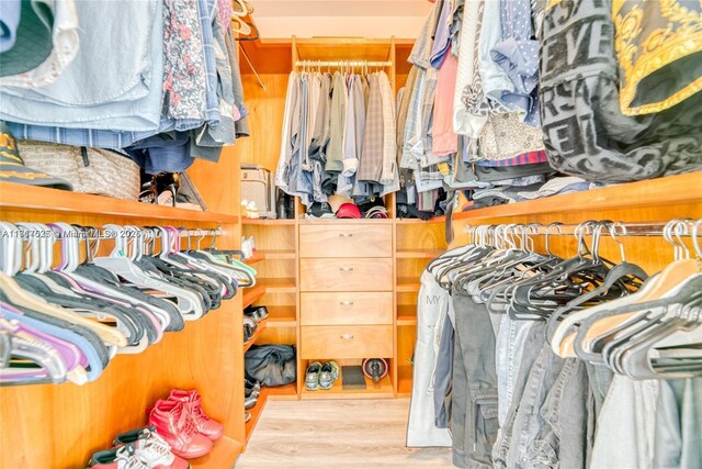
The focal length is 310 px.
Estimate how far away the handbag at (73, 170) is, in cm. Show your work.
Endpoints: (22, 160), (141, 177)
Actual span ≈ 29.1 cm
Apparent span = √((141 - 22)² + (177 - 160)²) = 120 px
Distance from the camera = focal length · actual span / apparent span = 310 · 29.1 / 120 = 75.2 cm
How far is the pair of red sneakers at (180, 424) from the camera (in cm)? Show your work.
Endpoints: (158, 399), (208, 453)
Actual span ≈ 29.8 cm
Apparent span = √((208 - 158)² + (453 - 399)²) = 74 px
Distance from the camera = focal length · actual span / apparent span = 310 · 29.8 / 74 = 124.8 cm
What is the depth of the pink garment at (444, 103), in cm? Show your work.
Endpoints: (448, 50), (447, 155)
Actual span ≈ 38.7 cm
Apparent span = √((448 - 447)² + (155 - 50)²) = 105 px
Distance from the camera = focal length · actual span / apparent span = 310 · 38.7 / 105 = 114.3 cm
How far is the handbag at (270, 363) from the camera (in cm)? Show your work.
Endpoints: (244, 365), (296, 365)
Actual span ≈ 33.2 cm
Apparent span = 296 - 244 = 52 px
Distance from the camera = focal length · actual span / apparent span = 310 · 33.2 / 52 = 197.9 cm
